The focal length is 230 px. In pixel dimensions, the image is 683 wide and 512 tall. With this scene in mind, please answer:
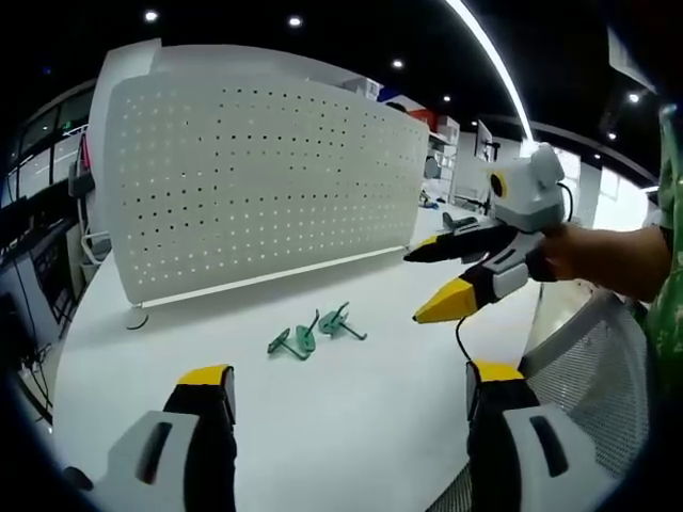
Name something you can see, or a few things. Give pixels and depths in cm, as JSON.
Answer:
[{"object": "upright white perforated mounting plate", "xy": [256, 176], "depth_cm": 32.1}, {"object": "white table", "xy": [342, 416], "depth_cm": 18.6}]

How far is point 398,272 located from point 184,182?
0.453 metres

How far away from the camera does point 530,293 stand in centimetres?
45.8

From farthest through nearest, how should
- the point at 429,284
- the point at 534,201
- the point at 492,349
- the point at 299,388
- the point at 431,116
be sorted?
1. the point at 431,116
2. the point at 429,284
3. the point at 492,349
4. the point at 299,388
5. the point at 534,201

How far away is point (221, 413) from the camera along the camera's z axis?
0.201 ft

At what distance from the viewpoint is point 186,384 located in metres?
0.067

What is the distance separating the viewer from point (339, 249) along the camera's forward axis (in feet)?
1.631

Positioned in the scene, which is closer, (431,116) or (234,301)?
(234,301)

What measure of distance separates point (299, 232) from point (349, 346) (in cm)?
23.2

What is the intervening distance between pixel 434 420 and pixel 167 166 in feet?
1.518

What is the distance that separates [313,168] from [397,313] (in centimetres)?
29.2

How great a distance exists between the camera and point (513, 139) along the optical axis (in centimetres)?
387.5

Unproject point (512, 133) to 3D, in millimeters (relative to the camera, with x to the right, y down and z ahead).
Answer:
(4004, -3090, 3714)

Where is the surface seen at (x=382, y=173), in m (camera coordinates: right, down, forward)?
(0.080, -0.201, 0.486)

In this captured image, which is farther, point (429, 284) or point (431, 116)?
point (431, 116)

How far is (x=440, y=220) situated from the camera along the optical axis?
1.131 m

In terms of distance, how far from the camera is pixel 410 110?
11.904 feet

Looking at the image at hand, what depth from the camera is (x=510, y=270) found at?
0.123 m
